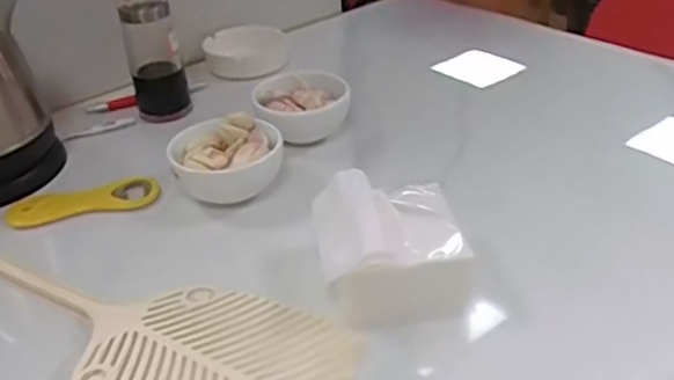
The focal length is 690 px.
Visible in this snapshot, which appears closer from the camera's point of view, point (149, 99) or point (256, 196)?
point (256, 196)

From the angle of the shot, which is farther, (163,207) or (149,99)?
(149,99)

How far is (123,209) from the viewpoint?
24.40 inches

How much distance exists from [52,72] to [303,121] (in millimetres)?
274

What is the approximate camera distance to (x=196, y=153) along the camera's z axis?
600mm

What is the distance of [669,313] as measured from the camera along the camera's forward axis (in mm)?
463

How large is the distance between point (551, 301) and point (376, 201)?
140 millimetres

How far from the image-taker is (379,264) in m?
0.440

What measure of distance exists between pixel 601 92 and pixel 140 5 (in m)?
0.481

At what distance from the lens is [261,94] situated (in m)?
0.687

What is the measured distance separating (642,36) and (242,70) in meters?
0.540

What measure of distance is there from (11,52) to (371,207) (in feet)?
1.275

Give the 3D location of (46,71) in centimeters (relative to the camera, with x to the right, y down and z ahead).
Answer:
(-29.7, -12.1, 70.7)

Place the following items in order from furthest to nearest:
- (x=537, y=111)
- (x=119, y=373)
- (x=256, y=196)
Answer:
1. (x=537, y=111)
2. (x=256, y=196)
3. (x=119, y=373)

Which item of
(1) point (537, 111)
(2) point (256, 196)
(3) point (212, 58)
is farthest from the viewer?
(3) point (212, 58)

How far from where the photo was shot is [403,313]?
461mm

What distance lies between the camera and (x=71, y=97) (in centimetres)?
75.5

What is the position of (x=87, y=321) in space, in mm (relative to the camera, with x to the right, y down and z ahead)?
(-177, 93, 491)

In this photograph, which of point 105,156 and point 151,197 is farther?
point 105,156

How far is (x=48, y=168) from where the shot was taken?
676mm

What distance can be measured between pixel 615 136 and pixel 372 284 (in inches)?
13.74

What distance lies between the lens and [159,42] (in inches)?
28.72

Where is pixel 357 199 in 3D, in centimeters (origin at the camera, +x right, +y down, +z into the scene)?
(1.4, 0.7, 48.1)
